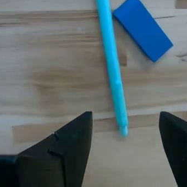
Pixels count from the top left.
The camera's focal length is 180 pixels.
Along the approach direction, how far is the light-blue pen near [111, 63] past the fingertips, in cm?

4.3 centimetres along the approach axis.

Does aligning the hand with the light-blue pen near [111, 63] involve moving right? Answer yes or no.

No

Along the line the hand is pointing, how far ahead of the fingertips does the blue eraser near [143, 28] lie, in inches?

1.9 inches in the pointing direction.

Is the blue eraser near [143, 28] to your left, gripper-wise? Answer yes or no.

No

